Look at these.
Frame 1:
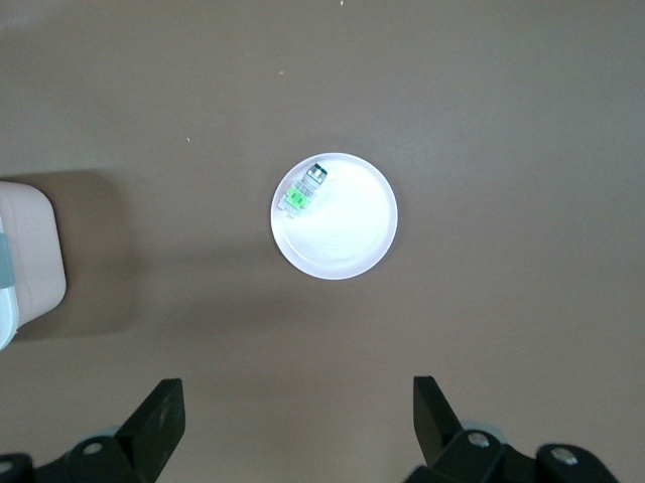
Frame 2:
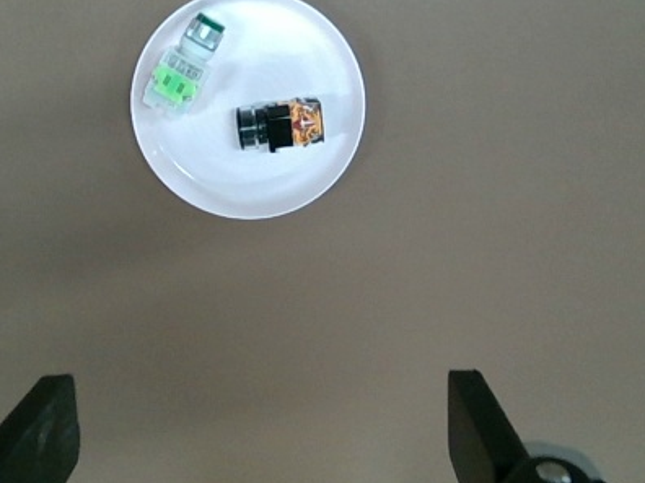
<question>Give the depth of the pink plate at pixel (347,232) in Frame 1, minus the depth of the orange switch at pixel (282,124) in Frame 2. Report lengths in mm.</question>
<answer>93 mm</answer>
